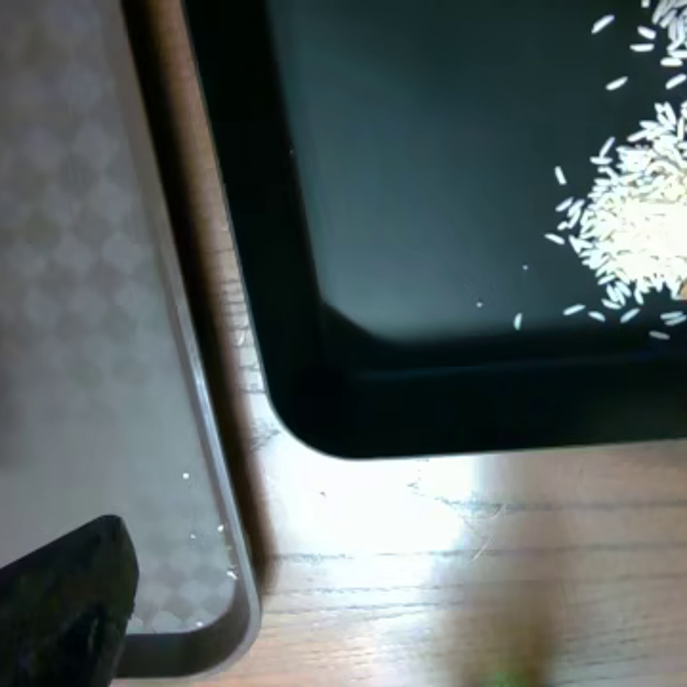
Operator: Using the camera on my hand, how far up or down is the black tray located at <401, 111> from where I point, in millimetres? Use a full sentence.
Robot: In tool coordinates, the vertical delta from the gripper's pointing axis to the black tray located at <401, 111> is 56 mm up.
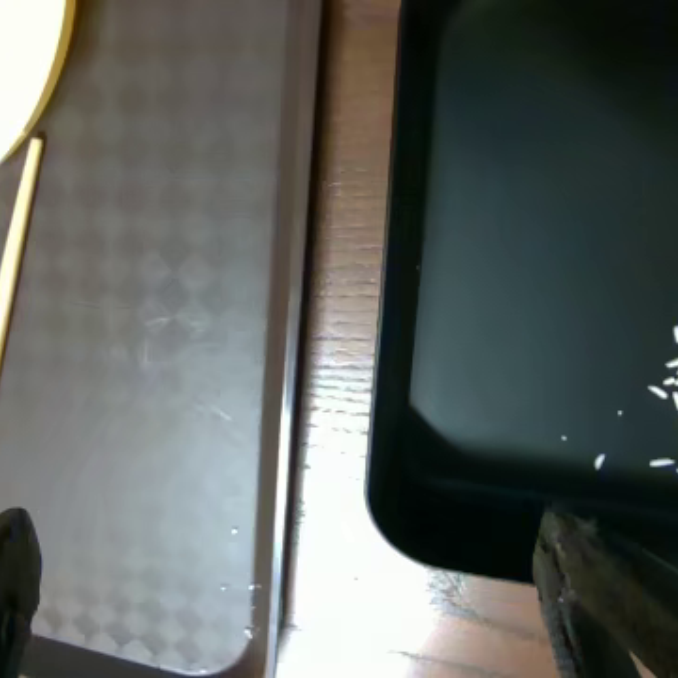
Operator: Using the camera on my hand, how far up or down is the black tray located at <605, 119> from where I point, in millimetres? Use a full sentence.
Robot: In tool coordinates, the vertical delta from the gripper's pointing axis to the black tray located at <605, 119> is 54 mm up.
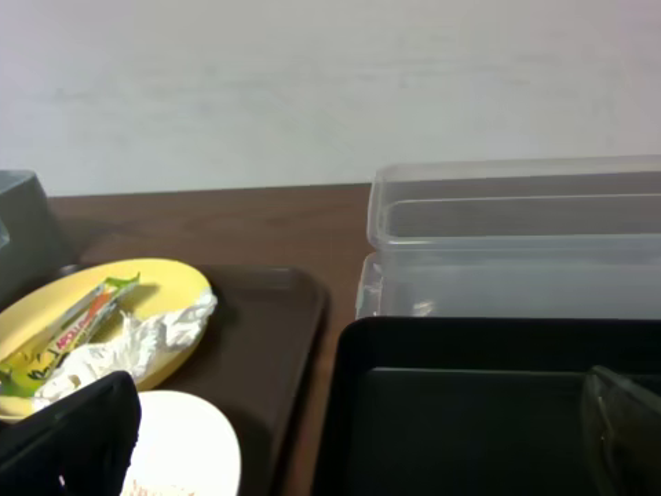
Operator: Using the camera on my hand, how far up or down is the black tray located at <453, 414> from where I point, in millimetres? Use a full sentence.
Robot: In tool coordinates, the vertical delta from the gripper's pointing axis to the black tray located at <453, 414> is 146 mm down.
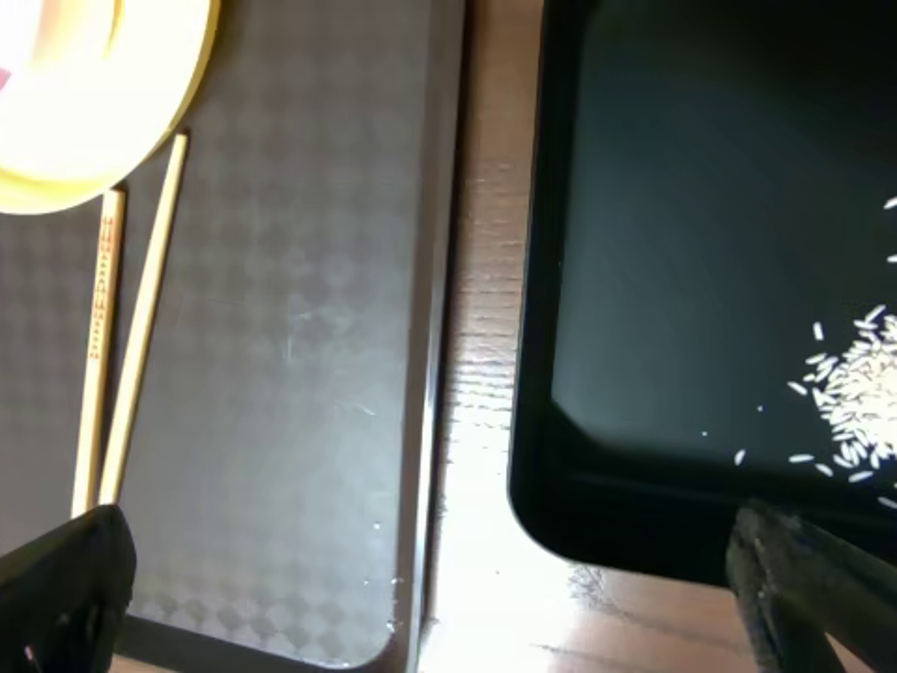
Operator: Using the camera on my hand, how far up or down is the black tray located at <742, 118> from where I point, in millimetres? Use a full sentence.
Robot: In tool coordinates, the vertical delta from the gripper's pointing axis to the black tray located at <742, 118> is 54 mm up.
